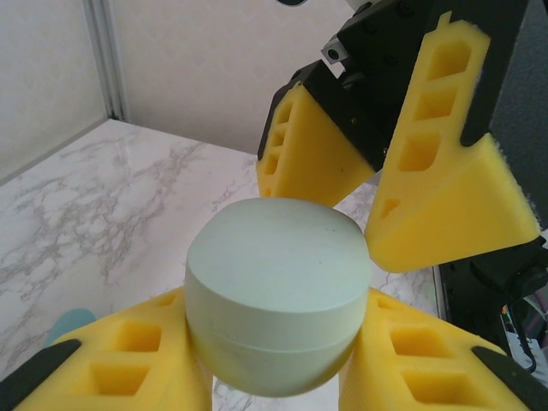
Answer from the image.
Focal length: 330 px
How far from the charging case @ <278, 295> is the surface at <327, 236>, in centimeters? Answer: 2.3
Which is the far one, the surface at <15, 100> or the charging case @ <278, 295>? Answer: surface at <15, 100>
What is the true 3D distance from the surface at <46, 186> to the surface at <15, 100>, in centimeters? Answer: 16.1
